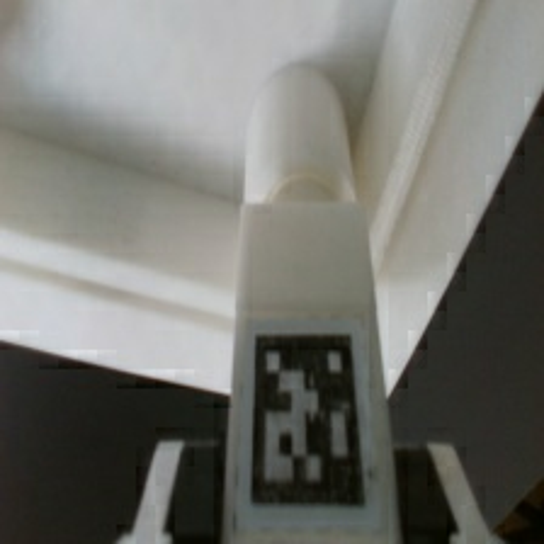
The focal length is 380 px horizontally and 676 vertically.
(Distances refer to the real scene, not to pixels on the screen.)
How distant is the spot at pixel (52, 270) from the spot at pixel (151, 329)? Reply in plain English. -> They're about 1.2 inches apart.
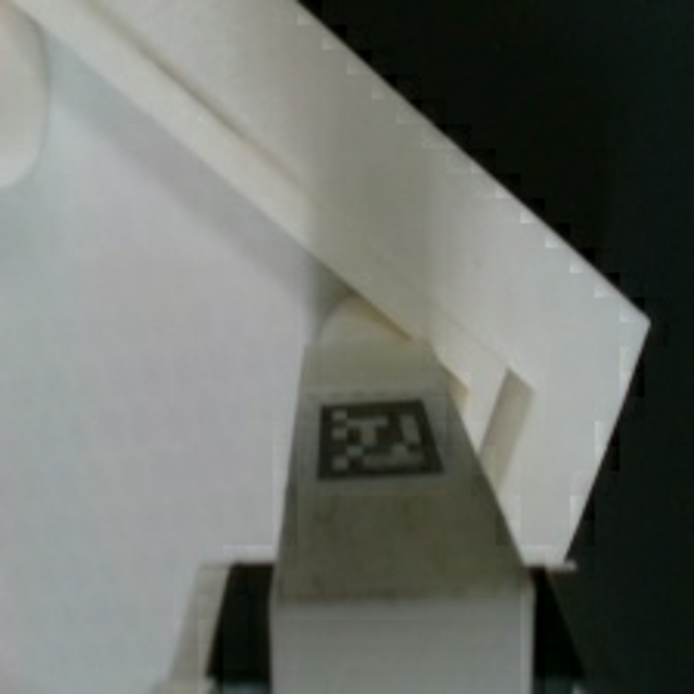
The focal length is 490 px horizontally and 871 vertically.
How distant is the spot at pixel (230, 286) from the spot at pixel (642, 193)? Reply in plain English. -> They're about 4.6 inches apart.
